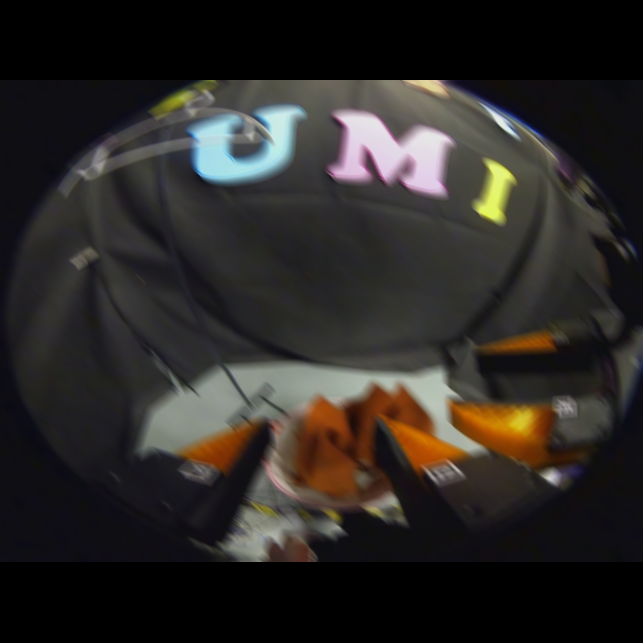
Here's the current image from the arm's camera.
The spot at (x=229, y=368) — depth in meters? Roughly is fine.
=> 1.22 metres.
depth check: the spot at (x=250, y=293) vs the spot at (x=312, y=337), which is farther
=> The spot at (x=312, y=337).
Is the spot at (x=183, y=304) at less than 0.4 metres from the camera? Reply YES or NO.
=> NO.
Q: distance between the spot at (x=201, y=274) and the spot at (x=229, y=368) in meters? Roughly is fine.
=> 0.76 metres.
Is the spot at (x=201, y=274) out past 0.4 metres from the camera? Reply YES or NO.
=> YES.
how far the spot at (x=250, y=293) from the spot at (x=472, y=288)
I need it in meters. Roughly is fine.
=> 0.89 metres.
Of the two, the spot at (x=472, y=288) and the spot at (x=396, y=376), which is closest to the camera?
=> The spot at (x=472, y=288).
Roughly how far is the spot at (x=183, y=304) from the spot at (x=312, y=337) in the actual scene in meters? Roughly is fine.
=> 0.62 metres.
